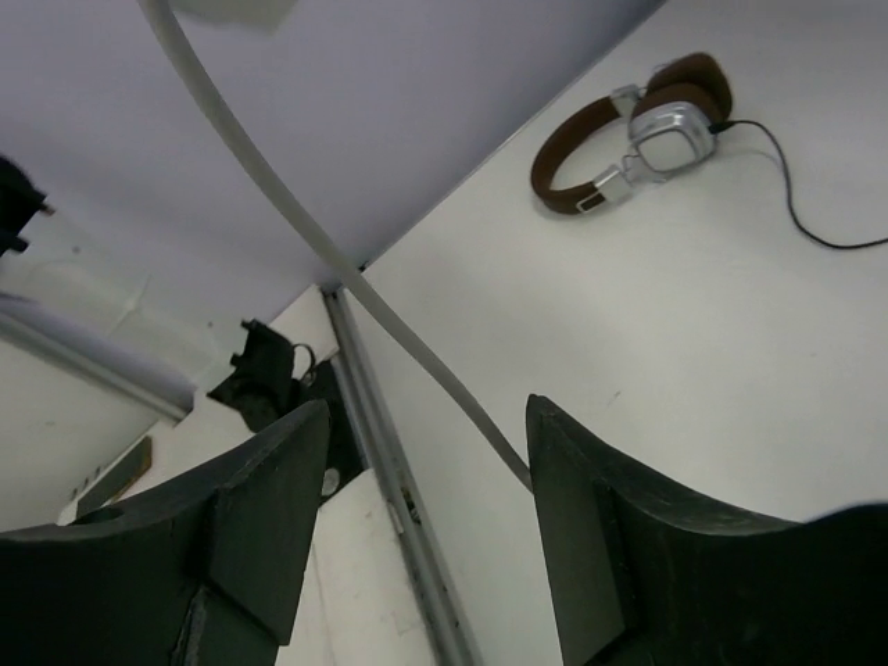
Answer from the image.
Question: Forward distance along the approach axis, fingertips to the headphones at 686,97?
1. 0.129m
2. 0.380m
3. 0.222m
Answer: 2. 0.380m

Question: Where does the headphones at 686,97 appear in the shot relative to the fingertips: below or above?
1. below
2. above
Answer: 2. above

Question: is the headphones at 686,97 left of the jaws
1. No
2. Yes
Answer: 1. No

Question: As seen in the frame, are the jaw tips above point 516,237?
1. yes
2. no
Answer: 2. no

